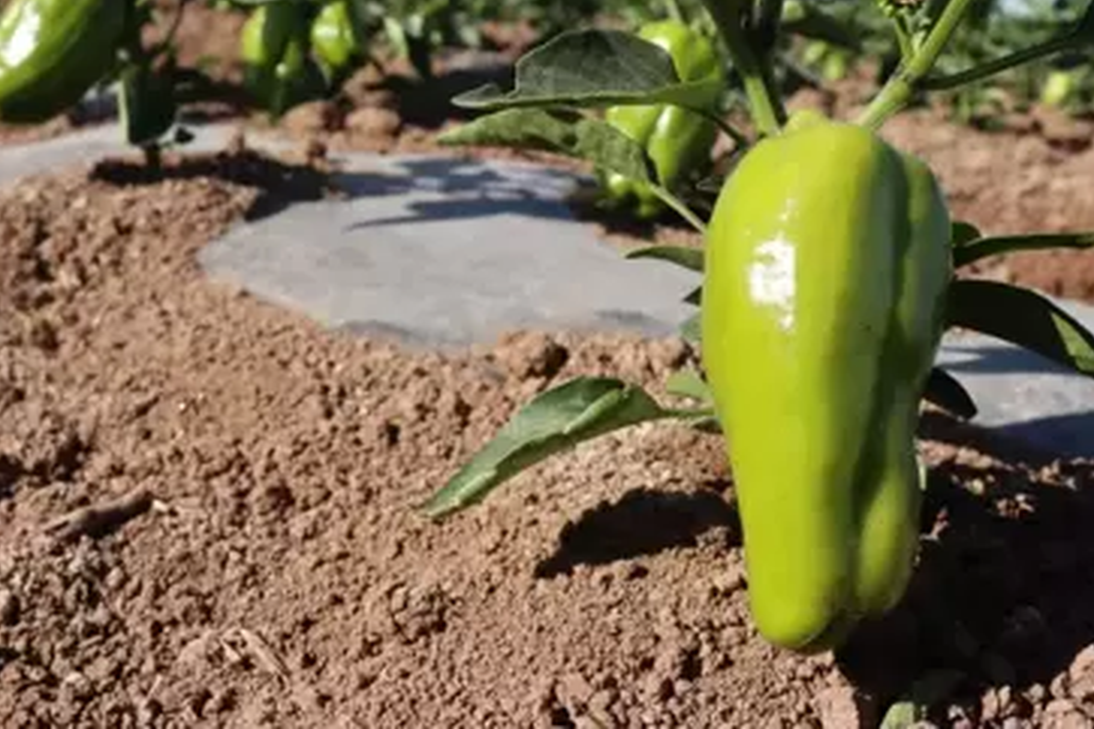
what depth is the large green pepper located at [824, 366] at
In mm, please.
Answer: The depth is 537 millimetres.
Before I do anything, I need to know how wide the large green pepper located at [824, 366] is. In mm, please.
Answer: Maybe 56 millimetres.
How long is the large green pepper located at [824, 366]? In mm, please.
Answer: I'd say 136 millimetres.
